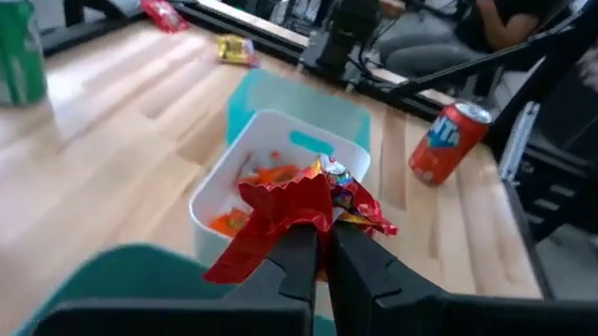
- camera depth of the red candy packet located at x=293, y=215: 0.104m
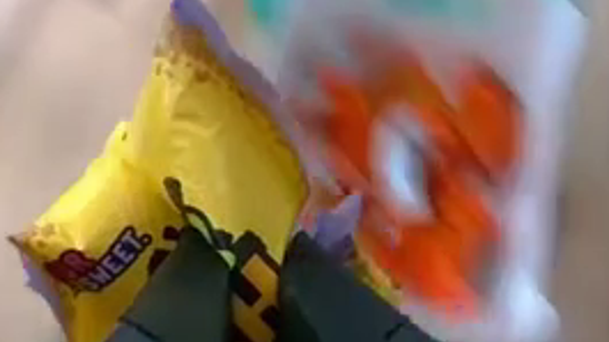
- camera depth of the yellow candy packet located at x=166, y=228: 0.102m
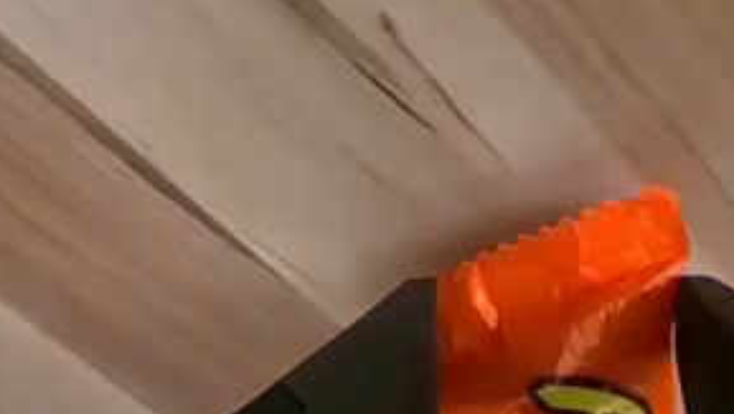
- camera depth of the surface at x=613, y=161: 0.110m
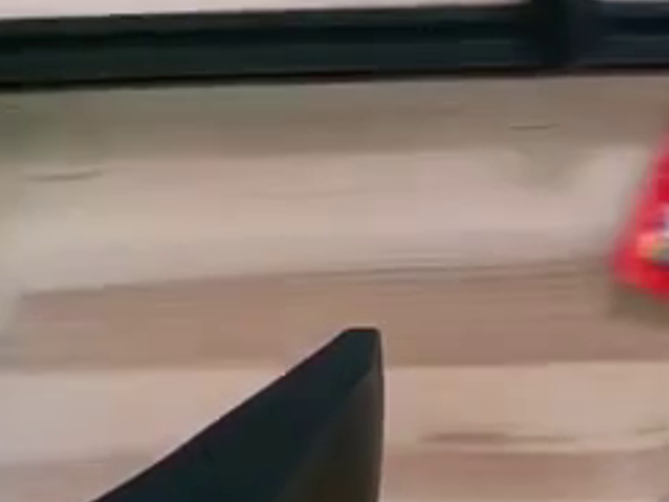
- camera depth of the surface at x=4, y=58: 0.314m
